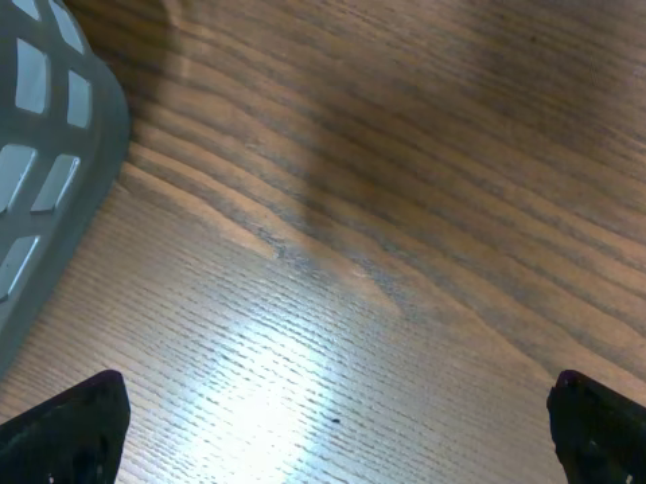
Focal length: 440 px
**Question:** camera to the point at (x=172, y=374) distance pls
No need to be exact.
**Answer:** About 21 cm from the camera.

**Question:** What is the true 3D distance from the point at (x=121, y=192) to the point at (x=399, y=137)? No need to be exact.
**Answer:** About 13 cm, straight-line.

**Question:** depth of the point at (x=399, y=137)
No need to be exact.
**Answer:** The depth is 19 cm.

